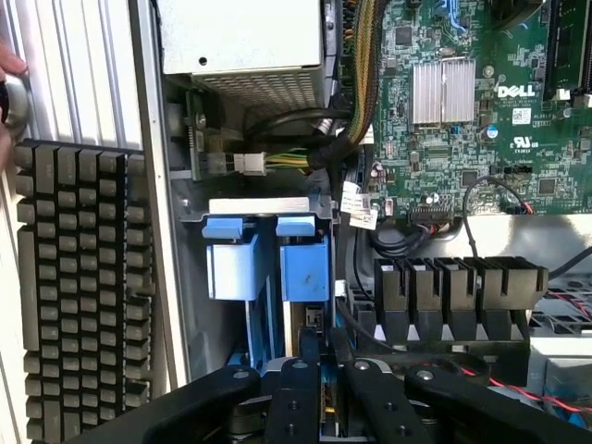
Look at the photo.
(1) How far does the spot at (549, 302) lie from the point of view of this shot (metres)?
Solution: 0.269
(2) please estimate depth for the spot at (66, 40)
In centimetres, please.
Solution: 31.4
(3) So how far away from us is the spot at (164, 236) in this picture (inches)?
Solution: 6.0
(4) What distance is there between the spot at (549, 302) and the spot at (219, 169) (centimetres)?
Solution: 26.0
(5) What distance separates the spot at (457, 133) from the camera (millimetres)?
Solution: 277
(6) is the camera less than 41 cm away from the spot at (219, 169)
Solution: Yes.
